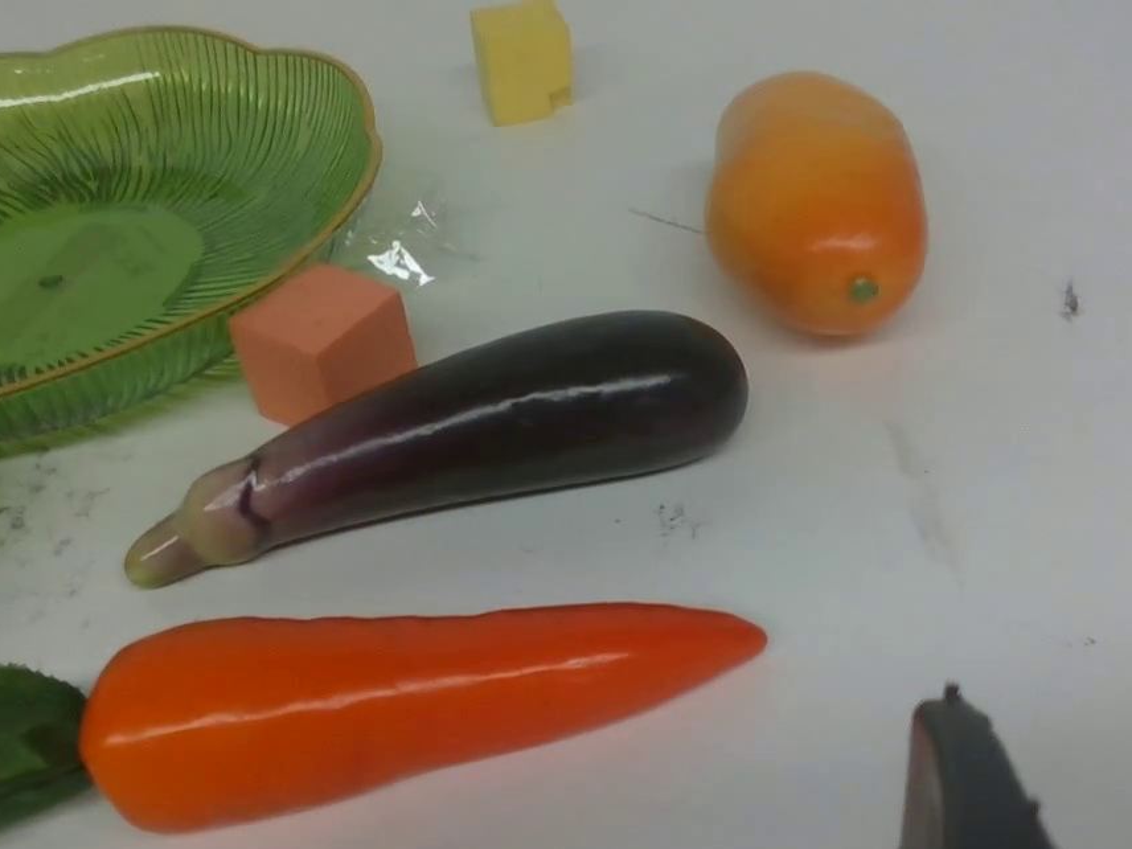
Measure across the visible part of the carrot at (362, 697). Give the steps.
Actual span ≈ 14.9 cm
Edge pixels: (80, 745), (762, 631)
Span in the image = sqrt((762 - 80)^2 + (745 - 631)^2) = 691 px
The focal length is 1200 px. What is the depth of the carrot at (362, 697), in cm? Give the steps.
Depth = focal length * actual span / span in the image = 1200 * 14.9 / 691 = 25.9 cm
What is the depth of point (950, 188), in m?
0.43
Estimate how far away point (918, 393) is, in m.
0.35
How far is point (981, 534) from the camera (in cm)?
31.0
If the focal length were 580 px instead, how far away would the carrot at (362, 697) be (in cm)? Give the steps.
Depth = focal length * actual span / span in the image = 580 * 14.9 / 691 = 12.5 cm
